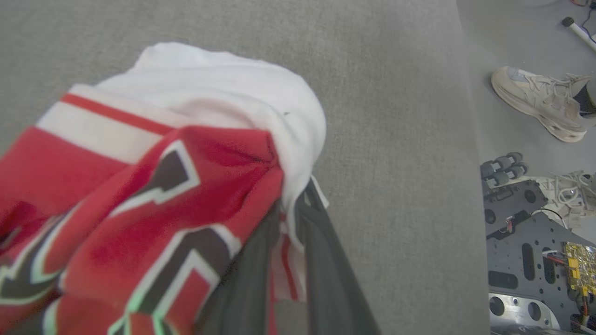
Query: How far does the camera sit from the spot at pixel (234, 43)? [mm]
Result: 170 mm
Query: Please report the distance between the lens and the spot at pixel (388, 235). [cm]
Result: 14.6 cm
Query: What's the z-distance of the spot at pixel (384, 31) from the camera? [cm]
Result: 21.2 cm
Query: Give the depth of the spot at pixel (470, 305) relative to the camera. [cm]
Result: 14.5 cm
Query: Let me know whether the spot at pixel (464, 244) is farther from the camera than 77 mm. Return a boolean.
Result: true
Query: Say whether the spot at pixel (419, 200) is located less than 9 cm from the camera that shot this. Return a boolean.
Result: false
